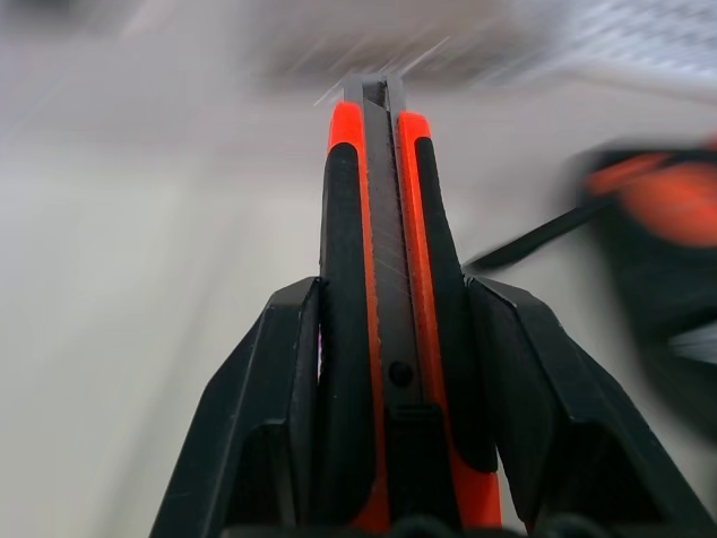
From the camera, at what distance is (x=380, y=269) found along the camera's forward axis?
0.098 m

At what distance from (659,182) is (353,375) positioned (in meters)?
0.163

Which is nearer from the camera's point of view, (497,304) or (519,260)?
(497,304)

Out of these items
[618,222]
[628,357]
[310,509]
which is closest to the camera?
[310,509]

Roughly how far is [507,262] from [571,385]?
0.395 feet

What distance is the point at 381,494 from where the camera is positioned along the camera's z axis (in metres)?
0.071

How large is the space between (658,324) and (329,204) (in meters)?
0.120

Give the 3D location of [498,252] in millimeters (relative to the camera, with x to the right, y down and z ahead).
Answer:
(56, -7, 178)

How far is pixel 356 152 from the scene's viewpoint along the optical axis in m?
0.115

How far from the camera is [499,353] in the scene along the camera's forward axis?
3.00 inches

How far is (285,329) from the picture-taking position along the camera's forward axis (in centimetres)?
7.3

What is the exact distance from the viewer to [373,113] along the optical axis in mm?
130

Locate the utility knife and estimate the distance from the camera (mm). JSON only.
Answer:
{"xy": [381, 258], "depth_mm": 100}

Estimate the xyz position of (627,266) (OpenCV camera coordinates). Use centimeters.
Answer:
(9.7, -0.1, 16.1)

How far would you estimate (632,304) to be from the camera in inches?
6.05

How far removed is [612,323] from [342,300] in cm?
12.0

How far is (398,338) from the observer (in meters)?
0.087

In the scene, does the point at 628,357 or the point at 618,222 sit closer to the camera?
the point at 628,357
